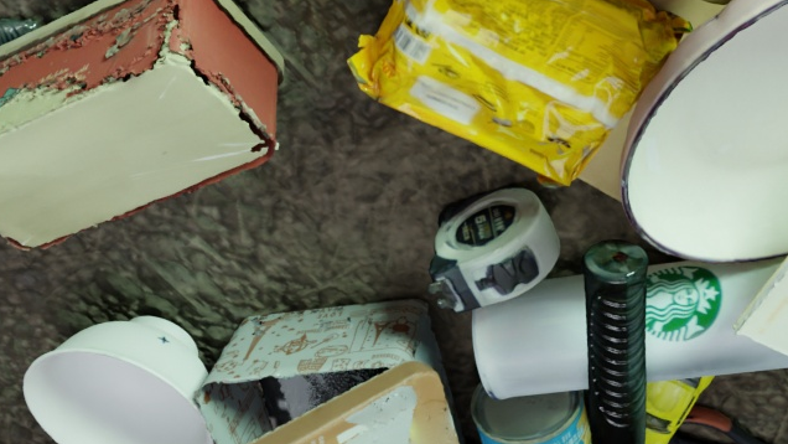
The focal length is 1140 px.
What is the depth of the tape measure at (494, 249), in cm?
61.0
